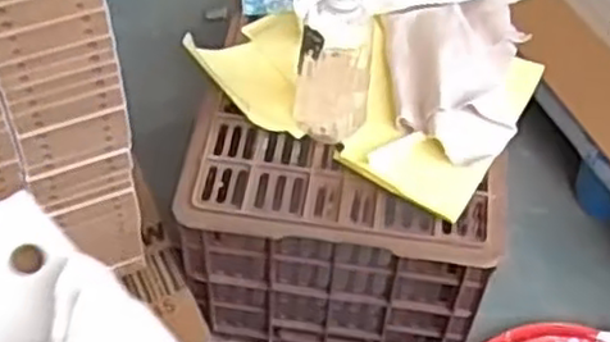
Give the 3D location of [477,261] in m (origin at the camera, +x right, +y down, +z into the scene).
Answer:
(0.151, 0.079, 0.758)

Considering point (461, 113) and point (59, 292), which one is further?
point (461, 113)

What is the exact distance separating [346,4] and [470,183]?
208mm

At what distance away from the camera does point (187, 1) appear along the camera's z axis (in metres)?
1.272

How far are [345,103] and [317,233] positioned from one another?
12.1 centimetres

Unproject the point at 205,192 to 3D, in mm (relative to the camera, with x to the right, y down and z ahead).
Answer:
(-89, 20, 792)

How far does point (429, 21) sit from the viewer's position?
2.842ft

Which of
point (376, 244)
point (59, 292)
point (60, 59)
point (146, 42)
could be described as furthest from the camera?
point (146, 42)

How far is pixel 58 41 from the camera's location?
59.0 cm

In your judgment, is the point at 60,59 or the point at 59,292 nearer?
the point at 59,292

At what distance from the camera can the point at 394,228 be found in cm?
77.5

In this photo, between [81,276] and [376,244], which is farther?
[376,244]

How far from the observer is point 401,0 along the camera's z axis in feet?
2.891

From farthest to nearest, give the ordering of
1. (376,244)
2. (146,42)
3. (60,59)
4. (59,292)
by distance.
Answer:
(146,42) > (376,244) > (60,59) > (59,292)

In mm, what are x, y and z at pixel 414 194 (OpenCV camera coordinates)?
(99, 21, 781)

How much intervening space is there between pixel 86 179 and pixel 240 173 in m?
0.149

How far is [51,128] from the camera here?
0.654 metres

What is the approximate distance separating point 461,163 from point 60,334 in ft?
1.707

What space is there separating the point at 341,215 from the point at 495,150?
0.160 m

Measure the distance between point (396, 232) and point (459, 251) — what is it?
58 millimetres

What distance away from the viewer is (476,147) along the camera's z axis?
0.799 m

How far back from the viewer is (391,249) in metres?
0.776

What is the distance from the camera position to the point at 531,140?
1.104 metres
